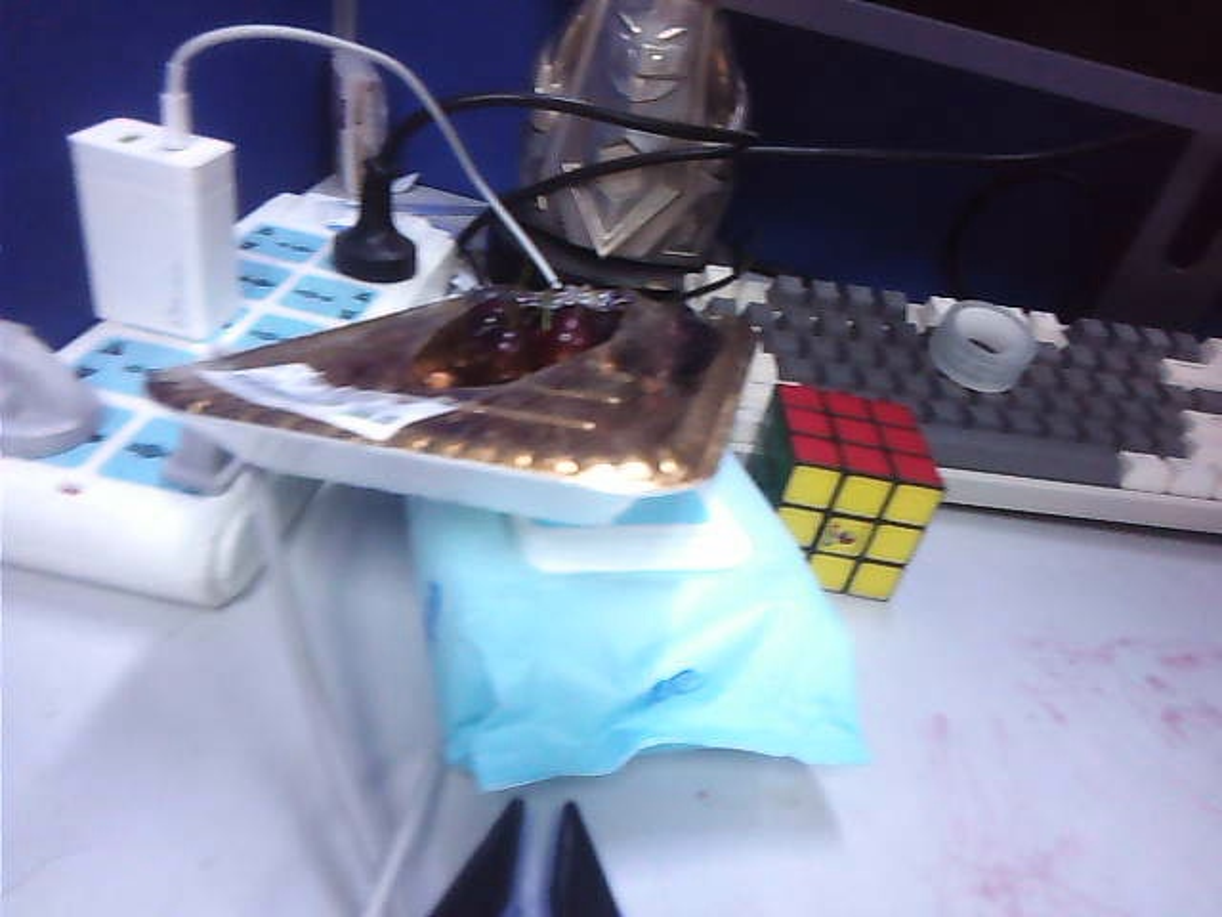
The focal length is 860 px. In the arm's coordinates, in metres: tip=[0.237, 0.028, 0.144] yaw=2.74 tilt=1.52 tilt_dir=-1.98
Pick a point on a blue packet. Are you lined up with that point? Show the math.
Blue packet: pixel (631, 650)
Going straight down, the gripper lands: below the picture
Gap right in the picture ~ 0.023 m
Gap up in the picture ~ 0.107 m
Picture right, in the arm's axes = (cos(yaw), sin(yaw)) = (cos(2.74), sin(2.74)) = (-0.920, 0.391)
Picture up, in the arm's axes = (-sin(yaw), cos(yaw)) = (-0.391, -0.920)
Move = gap right * picture right + gap up * picture up = 0.023 * (-0.920, 0.391) + 0.107 * (-0.391, -0.920) = (-0.063, -0.089) m
New position = tip + move = (0.237, 0.028) + (-0.063, -0.089) = (0.174, -0.061) m
Length of the move = sqrt((-0.063)**2 + (-0.089)**2) = 0.109 m
Lined up (within 0.02 m)? 0.109 >= 0.02, so no
